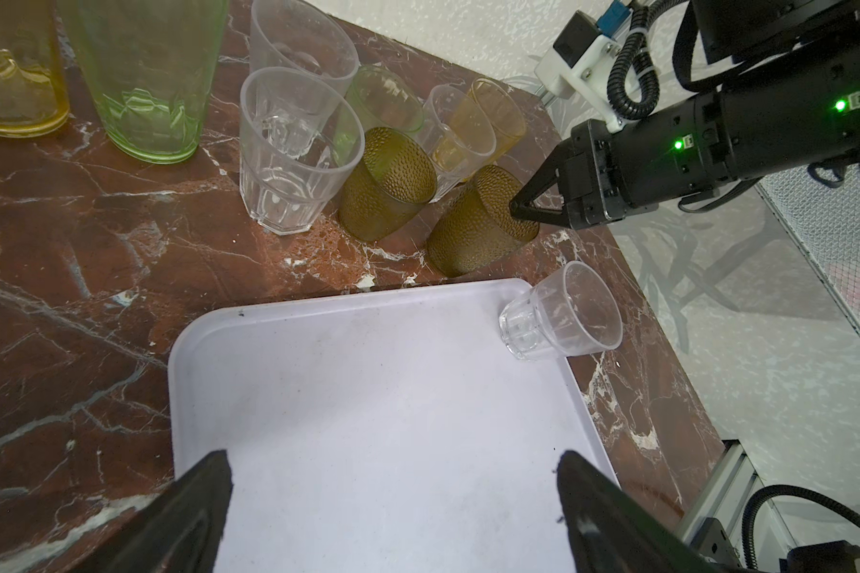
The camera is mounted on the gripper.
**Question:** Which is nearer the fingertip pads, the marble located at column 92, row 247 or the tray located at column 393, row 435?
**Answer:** the tray

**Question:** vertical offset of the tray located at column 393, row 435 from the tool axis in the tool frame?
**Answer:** down: 12.5 cm

